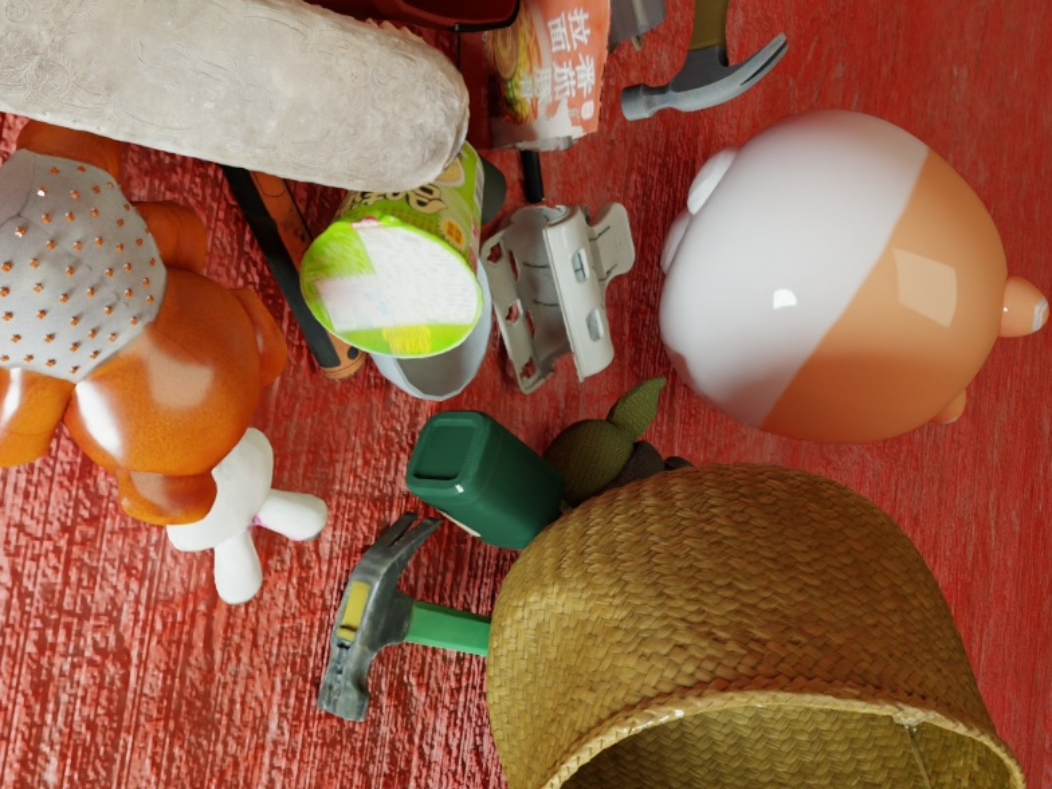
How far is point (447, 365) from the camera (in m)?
0.753
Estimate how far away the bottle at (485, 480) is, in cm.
82.2
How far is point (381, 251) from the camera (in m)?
0.634
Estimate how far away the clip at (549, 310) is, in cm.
88.7
